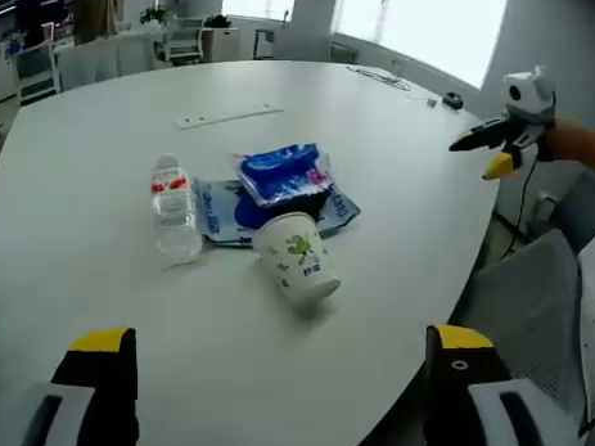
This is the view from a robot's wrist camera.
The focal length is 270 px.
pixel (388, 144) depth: 65 cm
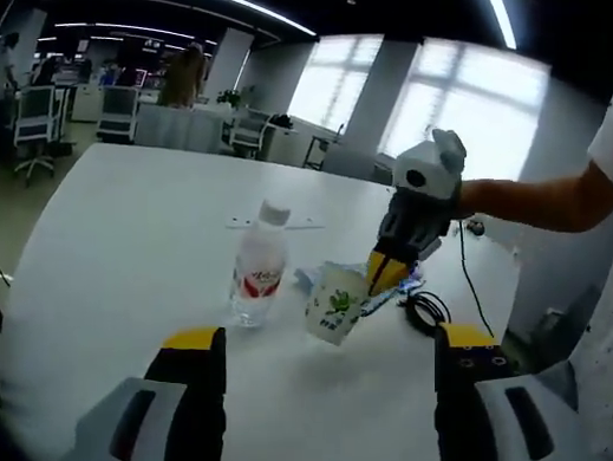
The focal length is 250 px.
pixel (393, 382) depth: 29 cm
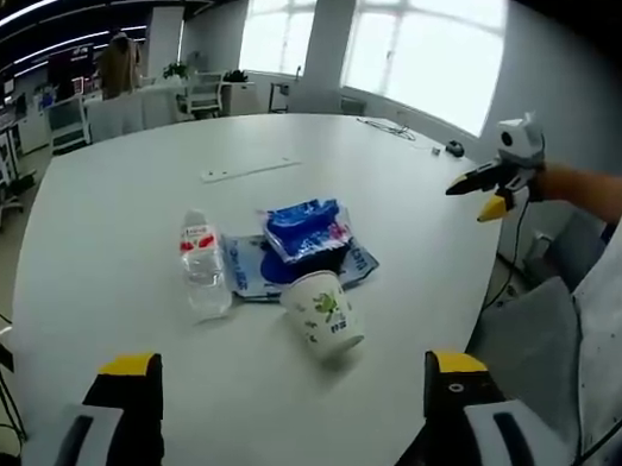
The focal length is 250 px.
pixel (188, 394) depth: 19 cm
